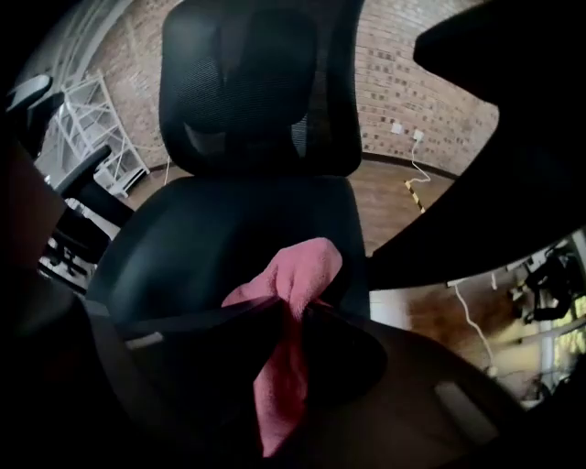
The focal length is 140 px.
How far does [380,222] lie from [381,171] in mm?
643

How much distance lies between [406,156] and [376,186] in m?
0.636

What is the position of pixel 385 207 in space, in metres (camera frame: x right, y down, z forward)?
(0.615, -0.159, 0.832)

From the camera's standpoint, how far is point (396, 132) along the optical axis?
0.926 meters

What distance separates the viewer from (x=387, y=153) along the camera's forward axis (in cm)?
111.1

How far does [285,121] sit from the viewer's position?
197mm

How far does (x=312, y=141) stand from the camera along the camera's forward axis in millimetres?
218

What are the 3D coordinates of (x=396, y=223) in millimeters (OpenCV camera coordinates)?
(637, -44, 750)

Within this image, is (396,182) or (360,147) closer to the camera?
(360,147)

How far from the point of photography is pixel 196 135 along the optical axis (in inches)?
9.08

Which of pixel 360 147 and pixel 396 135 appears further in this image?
pixel 396 135

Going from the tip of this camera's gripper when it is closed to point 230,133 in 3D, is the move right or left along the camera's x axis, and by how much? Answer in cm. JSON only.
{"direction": "left", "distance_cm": 12.1}

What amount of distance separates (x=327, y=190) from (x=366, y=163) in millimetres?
1288

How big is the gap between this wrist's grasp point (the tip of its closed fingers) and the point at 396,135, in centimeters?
156.6

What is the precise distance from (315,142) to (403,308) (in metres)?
0.732

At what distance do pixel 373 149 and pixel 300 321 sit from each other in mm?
1538

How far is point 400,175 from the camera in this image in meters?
1.055

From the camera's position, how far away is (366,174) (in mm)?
1060

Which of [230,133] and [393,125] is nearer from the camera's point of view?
[230,133]

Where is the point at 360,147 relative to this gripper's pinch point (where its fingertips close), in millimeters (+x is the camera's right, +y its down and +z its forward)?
(126, -207, 109)

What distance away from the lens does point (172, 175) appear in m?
1.311

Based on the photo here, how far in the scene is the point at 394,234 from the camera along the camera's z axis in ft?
2.320

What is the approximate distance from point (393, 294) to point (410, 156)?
1.379m

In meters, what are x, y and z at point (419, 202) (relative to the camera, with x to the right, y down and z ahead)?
(0.964, -0.217, 0.842)
